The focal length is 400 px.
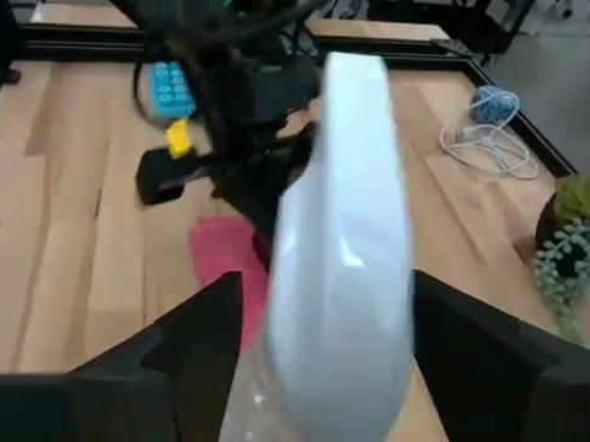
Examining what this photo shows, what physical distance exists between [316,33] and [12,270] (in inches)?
23.38

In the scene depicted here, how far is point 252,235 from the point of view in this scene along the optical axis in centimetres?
39.7

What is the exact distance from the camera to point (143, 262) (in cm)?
36.4

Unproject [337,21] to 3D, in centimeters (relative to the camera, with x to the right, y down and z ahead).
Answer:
(8.0, -37.6, 74.9)

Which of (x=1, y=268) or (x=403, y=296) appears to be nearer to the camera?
(x=403, y=296)

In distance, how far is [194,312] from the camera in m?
0.075

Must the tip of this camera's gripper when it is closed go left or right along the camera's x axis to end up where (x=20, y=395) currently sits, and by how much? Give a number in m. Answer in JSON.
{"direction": "left", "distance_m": 0.033}

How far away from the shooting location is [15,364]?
0.944 ft

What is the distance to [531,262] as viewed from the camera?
1.461ft

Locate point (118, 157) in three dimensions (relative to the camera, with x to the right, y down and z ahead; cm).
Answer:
(-20.0, -7.2, 44.9)

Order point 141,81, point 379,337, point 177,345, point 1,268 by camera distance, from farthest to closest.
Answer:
point 141,81, point 1,268, point 379,337, point 177,345

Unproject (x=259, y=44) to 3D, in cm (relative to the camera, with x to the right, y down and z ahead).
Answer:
(-2.5, -12.8, 28.9)

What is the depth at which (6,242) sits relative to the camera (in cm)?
35.5

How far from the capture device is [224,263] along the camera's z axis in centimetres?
37.2

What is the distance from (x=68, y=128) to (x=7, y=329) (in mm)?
264

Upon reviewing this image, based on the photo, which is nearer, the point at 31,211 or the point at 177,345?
the point at 177,345

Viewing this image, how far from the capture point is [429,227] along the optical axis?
0.454 meters

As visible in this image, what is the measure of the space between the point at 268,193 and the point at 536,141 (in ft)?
1.538

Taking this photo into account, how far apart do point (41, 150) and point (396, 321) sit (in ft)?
1.571

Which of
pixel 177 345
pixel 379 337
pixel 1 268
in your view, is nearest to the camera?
pixel 177 345

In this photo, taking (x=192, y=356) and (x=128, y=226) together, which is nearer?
(x=192, y=356)

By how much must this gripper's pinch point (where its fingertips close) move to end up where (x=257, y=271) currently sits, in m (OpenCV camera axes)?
(-0.044, 0.029, 0.262)

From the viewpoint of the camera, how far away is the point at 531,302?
409mm

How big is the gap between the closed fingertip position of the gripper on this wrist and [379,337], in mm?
24

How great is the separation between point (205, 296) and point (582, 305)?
466 millimetres

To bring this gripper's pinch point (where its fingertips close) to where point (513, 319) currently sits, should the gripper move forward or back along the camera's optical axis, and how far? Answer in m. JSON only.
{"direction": "back", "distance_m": 0.033}

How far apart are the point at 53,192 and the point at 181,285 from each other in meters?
0.177
